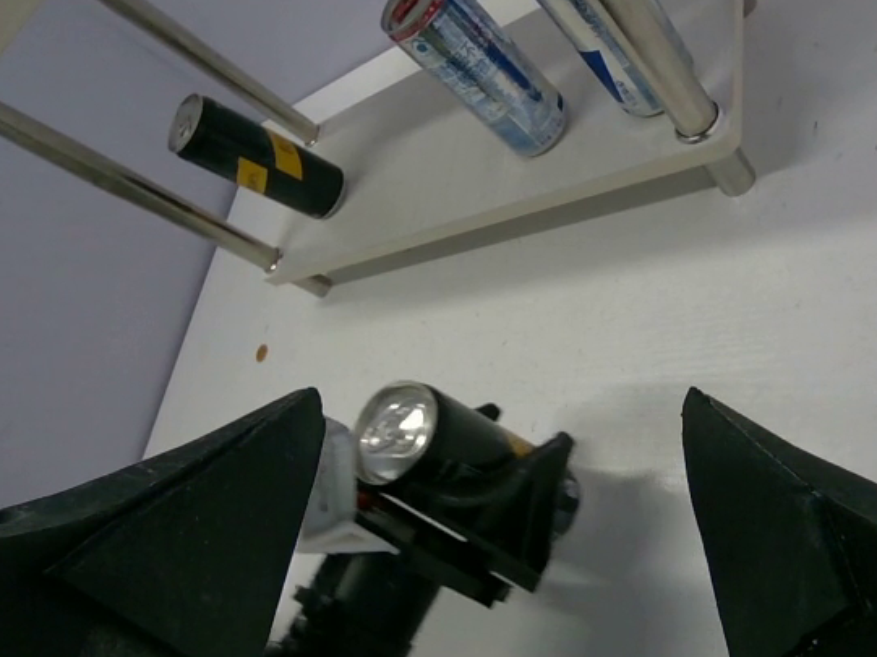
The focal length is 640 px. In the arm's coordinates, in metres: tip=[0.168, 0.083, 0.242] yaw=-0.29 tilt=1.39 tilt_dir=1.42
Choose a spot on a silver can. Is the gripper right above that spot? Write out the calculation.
Silver can: at (441, 28)
Going straight down, the gripper lands at: (809, 535)
Offset right in the image ≈ -0.105 m
Offset up in the image ≈ 0.275 m
Image right, in the arm's axes = (cos(yaw), sin(yaw)) = (cos(-0.29), sin(-0.29)) = (0.958, -0.286)
Image up, in the arm's axes = (-sin(yaw), cos(yaw)) = (0.286, 0.958)
Move = offset right * image right + offset up * image up = -0.105 * (0.958, -0.286) + 0.275 * (0.286, 0.958) = (-0.022, 0.293) m
Target = tip + move = (0.168, 0.083) + (-0.022, 0.293) = (0.146, 0.376) m
Distance to move = sqrt((-0.022)^2 + 0.293^2) = 0.294 m
Lined up (within 0.02 m)? 0.294 >= 0.02, so no
